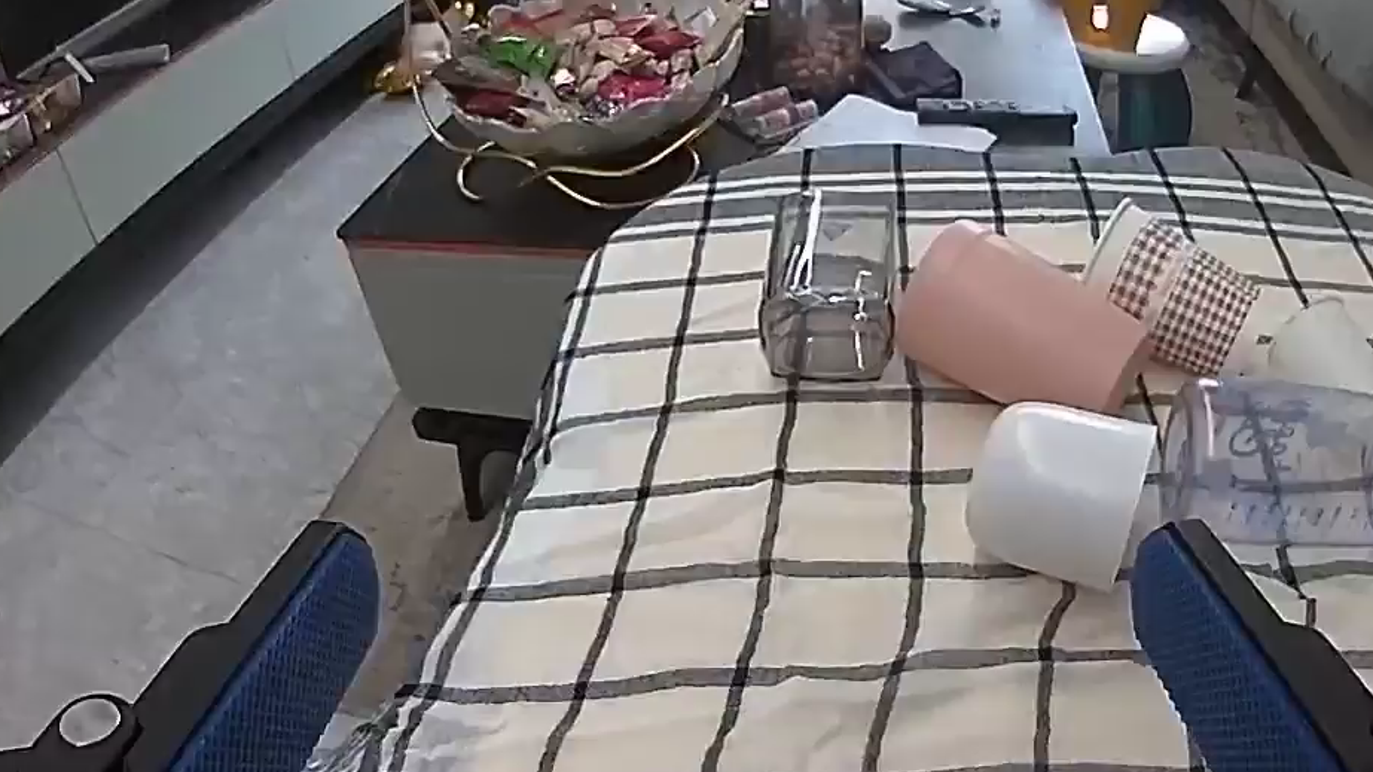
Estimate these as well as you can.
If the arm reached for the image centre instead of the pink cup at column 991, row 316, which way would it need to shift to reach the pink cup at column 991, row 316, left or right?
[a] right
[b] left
[a]
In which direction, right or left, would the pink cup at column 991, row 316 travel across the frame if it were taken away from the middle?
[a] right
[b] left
[a]
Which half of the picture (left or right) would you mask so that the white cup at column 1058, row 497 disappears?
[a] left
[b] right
[b]
